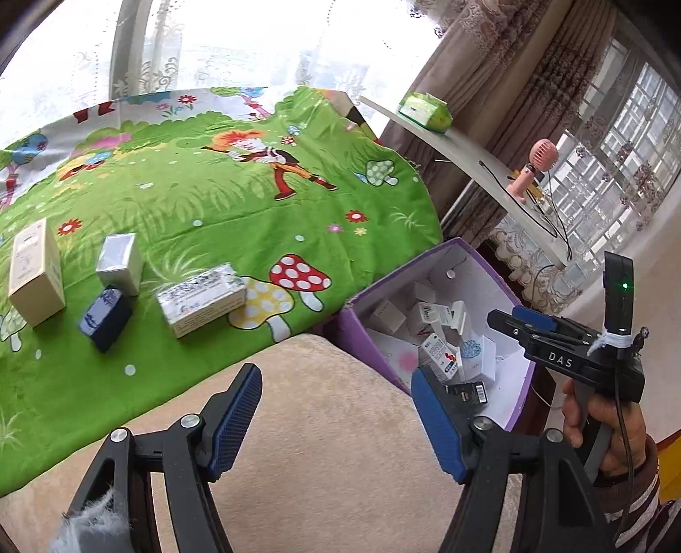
Q1. Tell me the distance from the camera to pixel (450,375).
A1. Close to 34.3 cm.

Q2. how far away is pixel (136,305) from the camera in this shot
A2. Close to 19.0 cm.

Q3. Estimate depth: pixel (340,527).
A3. Around 8.1 cm.

Q4. Could you estimate how far pixel (360,526) is from the camera?
A4. Looks like 8.3 cm.

Q5. Which of the two, pixel (361,337) or pixel (415,431), is further from the camera?
A5. The farther one is pixel (361,337).

Q6. Please report the distance between the lens and pixel (419,77).
A6. It's 75.8 cm away.

Q7. What's the straight distance from pixel (361,337) over to pixel (415,431)?
A7. ~12.0 cm

